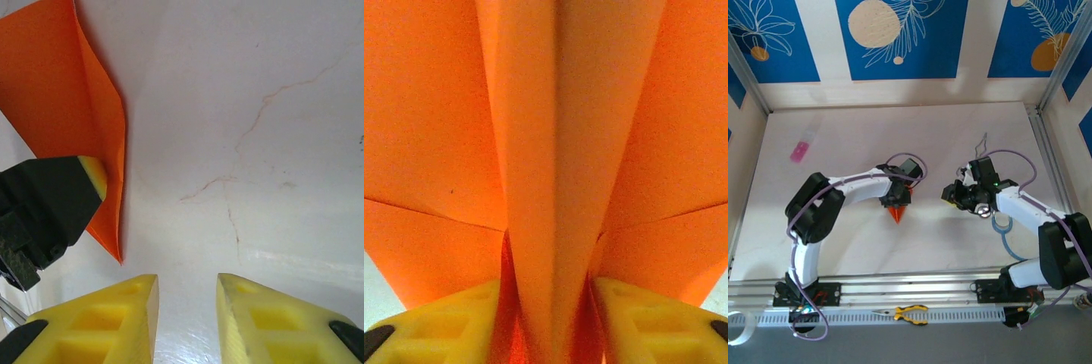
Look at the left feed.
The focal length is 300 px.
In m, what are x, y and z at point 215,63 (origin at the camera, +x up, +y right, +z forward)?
(0.059, 0.016, 0.147)

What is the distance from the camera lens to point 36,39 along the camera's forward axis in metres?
0.208

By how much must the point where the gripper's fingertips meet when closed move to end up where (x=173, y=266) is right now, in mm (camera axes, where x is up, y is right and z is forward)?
(-26, -7, 116)

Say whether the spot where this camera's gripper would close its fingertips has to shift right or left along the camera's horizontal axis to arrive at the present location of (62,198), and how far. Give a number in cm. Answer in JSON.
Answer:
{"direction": "left", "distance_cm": 7.6}

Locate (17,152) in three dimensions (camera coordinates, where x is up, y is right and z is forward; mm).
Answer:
(36, -204, 367)

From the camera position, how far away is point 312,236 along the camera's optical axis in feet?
0.445

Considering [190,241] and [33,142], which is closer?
[190,241]

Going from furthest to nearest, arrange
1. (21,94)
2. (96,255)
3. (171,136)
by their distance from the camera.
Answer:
(96,255) → (21,94) → (171,136)

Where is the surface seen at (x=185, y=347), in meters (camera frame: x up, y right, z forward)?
(-0.126, 0.003, 0.225)

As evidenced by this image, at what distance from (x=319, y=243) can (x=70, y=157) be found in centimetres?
15.3

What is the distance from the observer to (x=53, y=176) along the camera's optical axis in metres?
0.182

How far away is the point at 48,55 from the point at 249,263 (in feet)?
0.640

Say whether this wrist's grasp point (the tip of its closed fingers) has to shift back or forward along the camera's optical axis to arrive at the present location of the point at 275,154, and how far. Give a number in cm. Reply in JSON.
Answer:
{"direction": "forward", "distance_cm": 4.4}

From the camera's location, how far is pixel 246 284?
0.083 m

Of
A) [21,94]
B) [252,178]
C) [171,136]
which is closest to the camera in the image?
[252,178]

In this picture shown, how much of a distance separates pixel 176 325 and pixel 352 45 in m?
0.209

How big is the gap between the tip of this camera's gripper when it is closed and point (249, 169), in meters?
0.075

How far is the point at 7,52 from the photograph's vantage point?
0.205 metres

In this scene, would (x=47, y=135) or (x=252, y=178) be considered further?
(x=47, y=135)

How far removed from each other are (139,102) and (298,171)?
0.110 m

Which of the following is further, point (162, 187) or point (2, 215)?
point (162, 187)

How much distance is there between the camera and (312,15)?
11.3 centimetres

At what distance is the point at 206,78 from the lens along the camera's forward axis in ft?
0.502

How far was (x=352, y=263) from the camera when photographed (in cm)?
12.6

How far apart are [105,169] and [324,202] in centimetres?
15.5

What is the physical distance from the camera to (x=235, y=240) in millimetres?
166

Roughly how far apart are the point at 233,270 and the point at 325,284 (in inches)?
2.04
